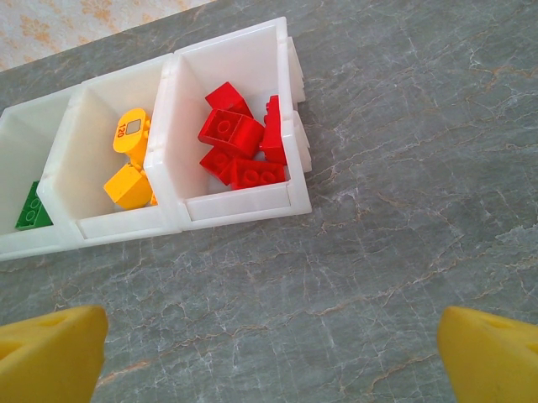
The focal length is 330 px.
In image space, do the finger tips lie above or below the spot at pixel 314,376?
above
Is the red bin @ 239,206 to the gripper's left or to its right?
left
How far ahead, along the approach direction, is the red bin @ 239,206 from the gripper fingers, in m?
0.177 m
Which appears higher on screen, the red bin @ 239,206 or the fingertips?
the red bin @ 239,206
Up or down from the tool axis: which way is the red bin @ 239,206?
down
